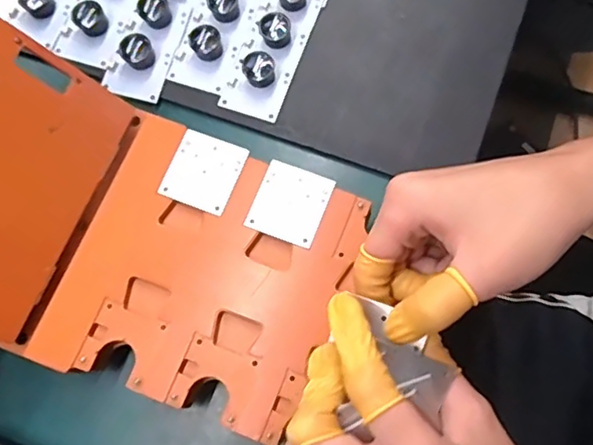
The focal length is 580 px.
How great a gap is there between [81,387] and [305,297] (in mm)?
162

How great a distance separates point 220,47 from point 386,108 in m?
0.13

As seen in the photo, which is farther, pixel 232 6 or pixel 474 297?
pixel 232 6

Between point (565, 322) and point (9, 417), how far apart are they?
0.47m

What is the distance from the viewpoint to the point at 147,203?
0.38m

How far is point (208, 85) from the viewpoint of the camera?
432 mm

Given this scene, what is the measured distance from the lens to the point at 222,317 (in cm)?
35.6

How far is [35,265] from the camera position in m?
0.35

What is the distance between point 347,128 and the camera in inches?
16.87

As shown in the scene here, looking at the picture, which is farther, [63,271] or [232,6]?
[232,6]

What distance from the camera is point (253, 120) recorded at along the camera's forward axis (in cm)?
42.5

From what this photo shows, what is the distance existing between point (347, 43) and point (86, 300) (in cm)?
25.8

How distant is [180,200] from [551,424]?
0.37 metres

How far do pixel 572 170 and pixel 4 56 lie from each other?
0.996 ft

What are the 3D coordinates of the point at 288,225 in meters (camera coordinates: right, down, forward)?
(-0.004, 0.002, 0.366)

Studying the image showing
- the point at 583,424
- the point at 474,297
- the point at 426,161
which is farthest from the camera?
the point at 583,424

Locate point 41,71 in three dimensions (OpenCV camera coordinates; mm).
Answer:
(-144, -86, 348)

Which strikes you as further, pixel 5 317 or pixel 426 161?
pixel 426 161

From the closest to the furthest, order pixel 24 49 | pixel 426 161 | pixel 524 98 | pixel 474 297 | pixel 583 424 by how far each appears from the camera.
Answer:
pixel 474 297 < pixel 24 49 < pixel 426 161 < pixel 583 424 < pixel 524 98

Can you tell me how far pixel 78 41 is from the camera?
1.479 ft

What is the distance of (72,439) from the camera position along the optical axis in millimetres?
379

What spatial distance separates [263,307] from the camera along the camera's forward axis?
0.35 metres

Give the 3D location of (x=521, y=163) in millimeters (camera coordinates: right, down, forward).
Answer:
(108, -28, 269)
